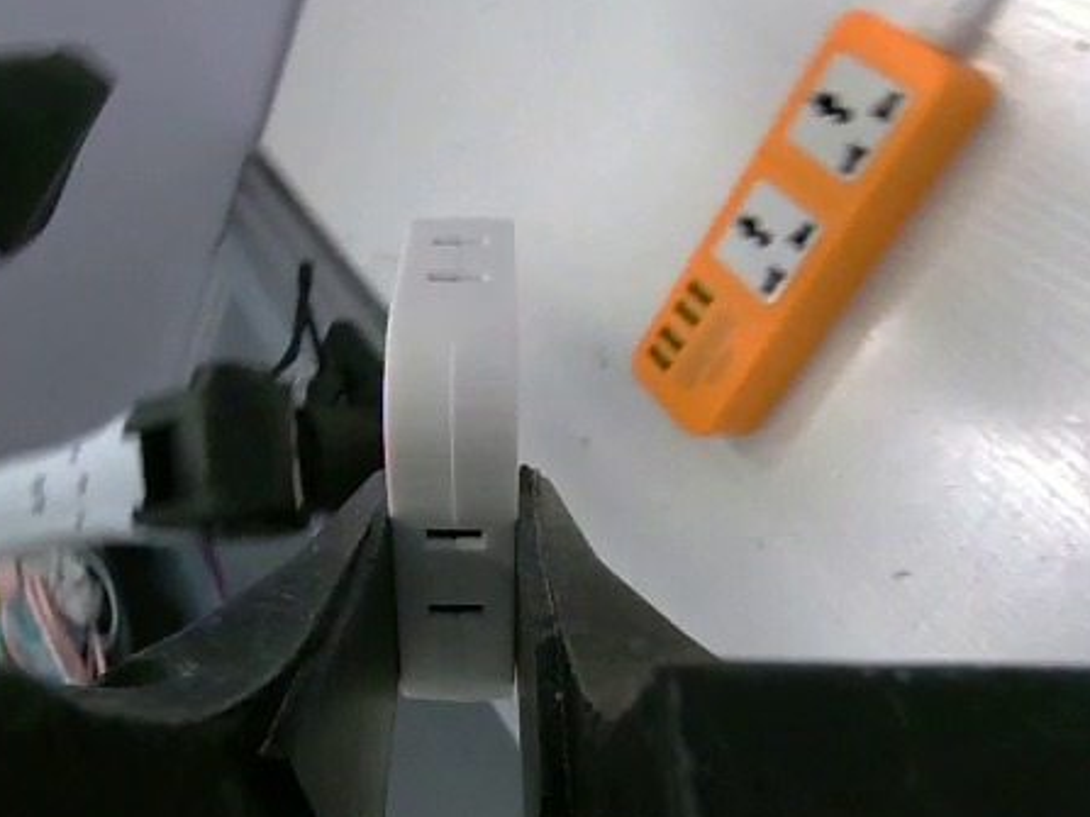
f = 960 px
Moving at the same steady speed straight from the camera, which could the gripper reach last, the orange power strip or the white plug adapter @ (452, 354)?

The orange power strip.

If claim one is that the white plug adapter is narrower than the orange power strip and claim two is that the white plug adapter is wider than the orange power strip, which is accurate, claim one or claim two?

Claim one.

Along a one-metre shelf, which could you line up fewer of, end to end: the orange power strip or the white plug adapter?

The orange power strip.

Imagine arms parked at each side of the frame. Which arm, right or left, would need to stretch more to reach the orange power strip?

Left.

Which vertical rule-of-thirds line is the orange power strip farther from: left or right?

Left.

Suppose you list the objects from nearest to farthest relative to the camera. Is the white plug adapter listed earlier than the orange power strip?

Yes.

